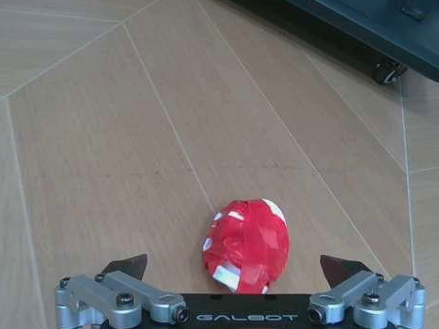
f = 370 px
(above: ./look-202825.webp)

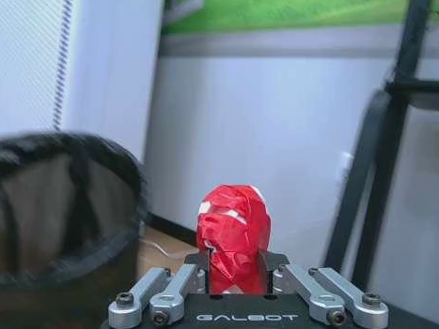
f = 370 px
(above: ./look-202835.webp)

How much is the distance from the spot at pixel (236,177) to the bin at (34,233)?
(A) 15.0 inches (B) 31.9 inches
(B) 31.9 inches
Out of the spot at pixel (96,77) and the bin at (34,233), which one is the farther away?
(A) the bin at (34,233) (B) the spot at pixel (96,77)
(B) the spot at pixel (96,77)
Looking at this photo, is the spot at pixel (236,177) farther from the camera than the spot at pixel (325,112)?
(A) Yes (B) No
(A) Yes
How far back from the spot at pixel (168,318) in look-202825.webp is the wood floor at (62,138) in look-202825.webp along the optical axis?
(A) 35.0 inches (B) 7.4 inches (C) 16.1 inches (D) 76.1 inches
(B) 7.4 inches
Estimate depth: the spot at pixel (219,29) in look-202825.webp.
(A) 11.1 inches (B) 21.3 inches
(B) 21.3 inches
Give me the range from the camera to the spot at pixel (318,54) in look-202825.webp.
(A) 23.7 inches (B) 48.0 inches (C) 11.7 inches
(A) 23.7 inches
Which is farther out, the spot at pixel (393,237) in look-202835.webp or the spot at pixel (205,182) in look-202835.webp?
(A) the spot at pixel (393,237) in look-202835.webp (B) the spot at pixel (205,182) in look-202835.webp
(B) the spot at pixel (205,182) in look-202835.webp
